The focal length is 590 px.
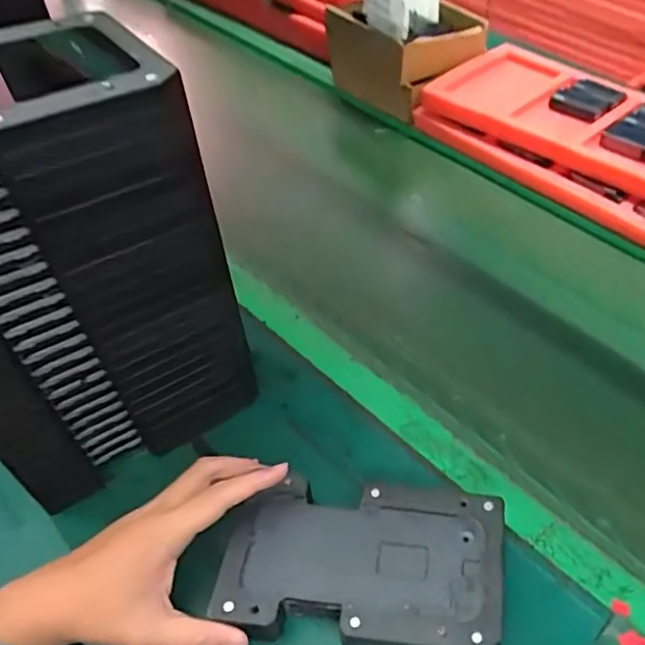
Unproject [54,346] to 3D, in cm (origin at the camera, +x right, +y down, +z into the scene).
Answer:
(-17.2, 1.9, 41.6)

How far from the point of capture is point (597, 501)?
1.489 ft

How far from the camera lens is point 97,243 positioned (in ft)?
1.25

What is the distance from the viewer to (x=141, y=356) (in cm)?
45.6

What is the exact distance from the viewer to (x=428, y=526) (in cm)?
40.5

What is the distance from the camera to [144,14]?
48.94 inches

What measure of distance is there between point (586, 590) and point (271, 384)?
32.3 centimetres

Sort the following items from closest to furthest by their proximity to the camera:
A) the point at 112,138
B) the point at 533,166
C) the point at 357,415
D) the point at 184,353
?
1. the point at 112,138
2. the point at 184,353
3. the point at 357,415
4. the point at 533,166

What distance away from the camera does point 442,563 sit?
0.39 meters

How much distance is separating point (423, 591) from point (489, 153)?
25.26 inches

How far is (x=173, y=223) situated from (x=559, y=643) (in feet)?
1.22

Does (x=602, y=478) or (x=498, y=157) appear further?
(x=498, y=157)

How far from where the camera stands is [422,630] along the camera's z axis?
34.9 cm

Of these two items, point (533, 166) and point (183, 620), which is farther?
point (533, 166)

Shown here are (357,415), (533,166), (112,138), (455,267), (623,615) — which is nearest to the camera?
(112,138)

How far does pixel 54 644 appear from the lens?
1.192 ft

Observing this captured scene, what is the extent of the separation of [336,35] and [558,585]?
0.83 metres

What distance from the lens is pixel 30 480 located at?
43.2 cm

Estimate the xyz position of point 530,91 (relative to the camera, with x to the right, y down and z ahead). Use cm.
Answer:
(31.1, -33.6, 88.9)

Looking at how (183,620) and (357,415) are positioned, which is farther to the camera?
(357,415)

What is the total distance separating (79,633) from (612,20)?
2.16 meters

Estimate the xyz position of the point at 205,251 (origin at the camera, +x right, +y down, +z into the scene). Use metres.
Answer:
(-0.076, -0.045, 0.422)

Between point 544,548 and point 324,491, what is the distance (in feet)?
0.57
